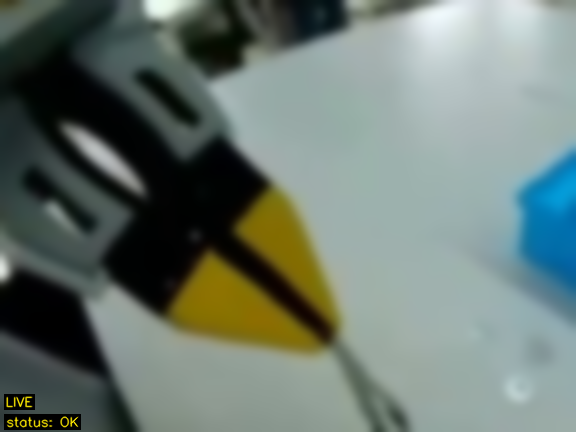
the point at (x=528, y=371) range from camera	22 centimeters
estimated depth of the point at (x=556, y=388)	20 centimeters
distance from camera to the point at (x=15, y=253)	10 centimeters
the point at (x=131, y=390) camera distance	28 centimeters
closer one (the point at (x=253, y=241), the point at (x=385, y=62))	the point at (x=253, y=241)
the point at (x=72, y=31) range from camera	11 centimeters
